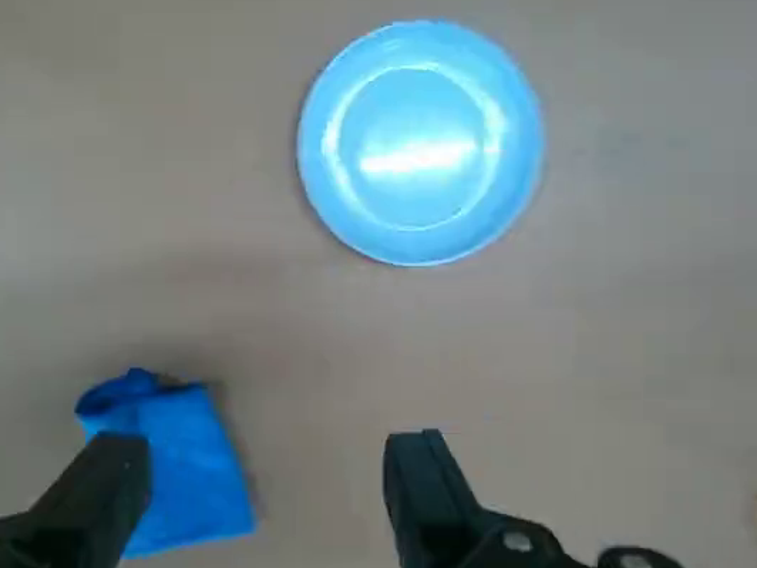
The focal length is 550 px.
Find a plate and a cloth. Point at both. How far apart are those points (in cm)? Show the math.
Plate: pixel (420, 141), depth ≈ 46.8 cm
Cloth: pixel (171, 470), depth ≈ 47.9 cm
Gap across the image ≈ 35.6 cm
Depth gap = 47.9 - 46.8 = 1.1 cm
Total distance = √(gap across the image² + depth gap²) = √(35.6² + 1.1²) = 35.6 cm
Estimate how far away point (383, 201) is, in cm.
47.3
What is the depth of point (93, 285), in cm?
48.7
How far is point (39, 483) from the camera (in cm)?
50.5
